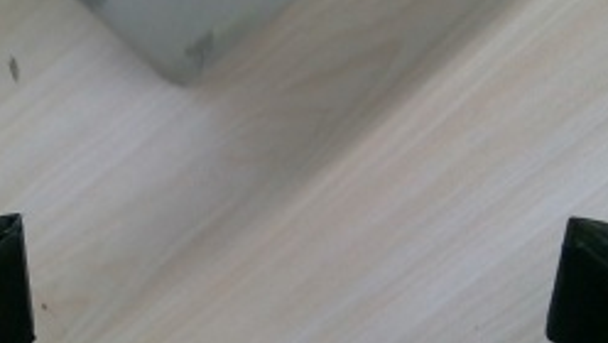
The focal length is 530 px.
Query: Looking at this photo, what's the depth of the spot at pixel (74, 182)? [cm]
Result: 31.7 centimeters
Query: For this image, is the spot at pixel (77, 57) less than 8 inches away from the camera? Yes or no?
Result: No
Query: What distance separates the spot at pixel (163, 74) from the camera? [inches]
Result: 11.8 inches
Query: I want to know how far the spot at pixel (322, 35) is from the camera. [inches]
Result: 12.6 inches
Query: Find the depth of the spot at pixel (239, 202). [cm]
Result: 31.4 centimeters
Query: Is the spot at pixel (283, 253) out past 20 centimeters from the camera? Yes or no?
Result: Yes
